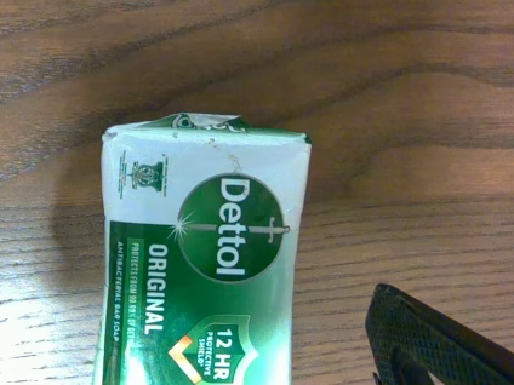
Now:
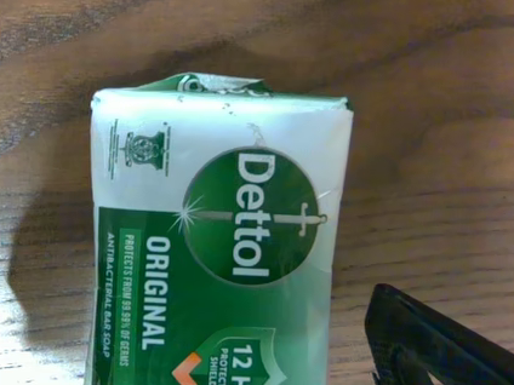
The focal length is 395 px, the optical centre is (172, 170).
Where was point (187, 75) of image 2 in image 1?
[180, 114]
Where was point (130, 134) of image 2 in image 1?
[135, 163]
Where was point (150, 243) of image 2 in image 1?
[152, 250]
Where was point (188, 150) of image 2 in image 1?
[181, 176]
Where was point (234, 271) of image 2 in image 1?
[218, 271]
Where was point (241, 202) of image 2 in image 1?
[223, 217]
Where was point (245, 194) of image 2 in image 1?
[226, 210]
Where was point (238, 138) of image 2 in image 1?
[220, 166]
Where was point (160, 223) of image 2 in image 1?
[160, 233]
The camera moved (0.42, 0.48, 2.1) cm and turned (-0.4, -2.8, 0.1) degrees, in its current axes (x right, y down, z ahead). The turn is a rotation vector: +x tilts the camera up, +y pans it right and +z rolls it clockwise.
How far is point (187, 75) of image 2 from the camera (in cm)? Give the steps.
Match in image 1: (180, 114)
Lens distortion: small
With the camera's turn undone = (180, 114) rotated by (0.4, 2.8, -0.1) degrees = (199, 111)
Parallax in y = 111 - 75 = 36 px
Pixels from centre = 111 - 170 = -59 px
Depth = (focal length * move down - pixels from centre * move ahead) / parallax = (395 * 0.48 - (-59) * 2.1) / 36 = (189.6 - (-123.9)) / 36 = 313.5 / 36 = 8.7 cm
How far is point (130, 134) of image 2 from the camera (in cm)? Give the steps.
Match in image 1: (135, 163)
Lens distortion: small
With the camera's turn undone = (135, 163) rotated by (0.4, 2.8, -0.1) degrees = (154, 160)
Parallax in y = 160 - 134 = 26 px
Pixels from centre = 160 - 170 = -10 px
Depth = (focal length * move down - pixels from centre * move ahead) / parallax = (395 * 0.48 - (-10) * 2.1) / 26 = (189.6 - (-21)) / 26 = 210.6 / 26 = 8.1 cm
